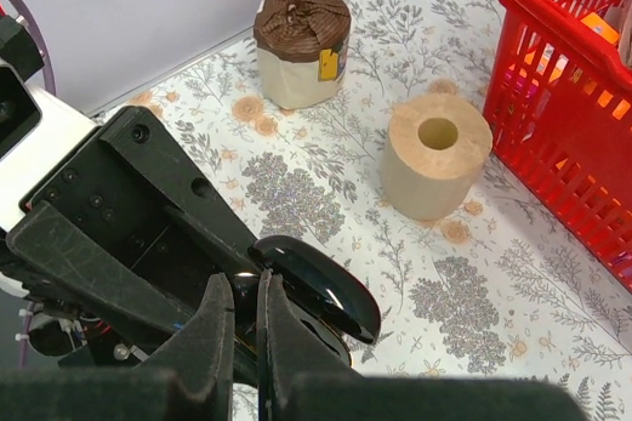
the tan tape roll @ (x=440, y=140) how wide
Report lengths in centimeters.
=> 10.1 centimeters.
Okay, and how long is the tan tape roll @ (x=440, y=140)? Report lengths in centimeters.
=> 14.3 centimeters.
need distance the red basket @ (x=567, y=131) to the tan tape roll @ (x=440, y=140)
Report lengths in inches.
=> 4.5 inches.
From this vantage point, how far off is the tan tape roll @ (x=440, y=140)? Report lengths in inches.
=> 20.1 inches.
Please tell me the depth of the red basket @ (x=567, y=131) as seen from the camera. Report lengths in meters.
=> 0.445 meters.
